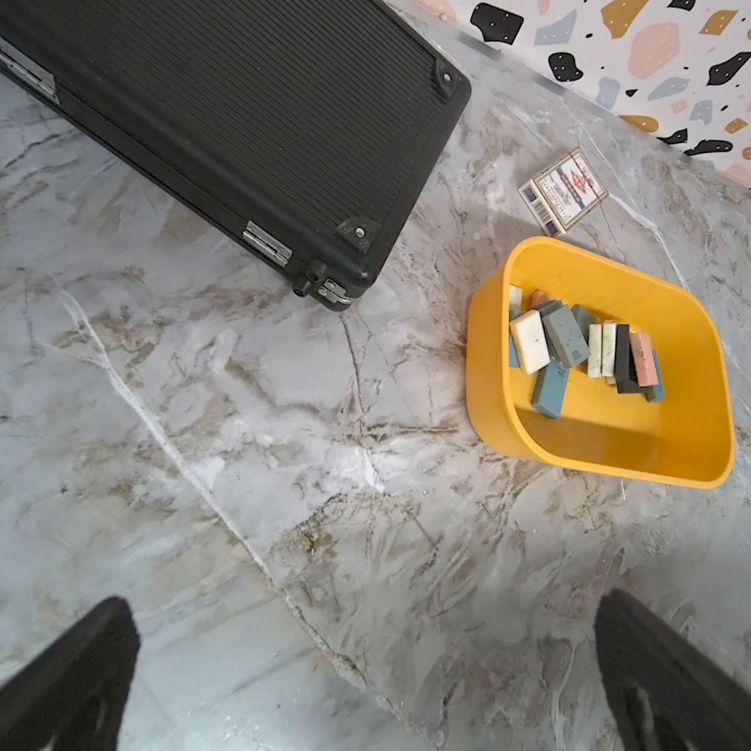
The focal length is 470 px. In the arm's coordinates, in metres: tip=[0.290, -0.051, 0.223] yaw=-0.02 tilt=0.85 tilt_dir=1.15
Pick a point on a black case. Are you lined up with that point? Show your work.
Black case: pixel (205, 42)
Going straight down, the gripper lands at: (224, 542)
Offset right in the image: about -0.043 m
Offset up in the image: about 0.275 m
Image right, in the arm's axes = (cos(yaw), sin(yaw)) = (cos(-0.02), sin(-0.02)) = (1.000, -0.020)
Image up, in the arm's axes = (-sin(yaw), cos(yaw)) = (0.020, 1.000)
Move = offset right * image right + offset up * image up = -0.043 * (1.000, -0.020) + 0.275 * (0.020, 1.000) = (-0.037, 0.276) m
Goal = tip + move = (0.290, -0.051) + (-0.037, 0.276) = (0.253, 0.225) m
Length of the move = sqrt((-0.037)^2 + 0.276^2) = 0.278 m
Lined up (within 0.02 m)? 0.278 >= 0.02, so no
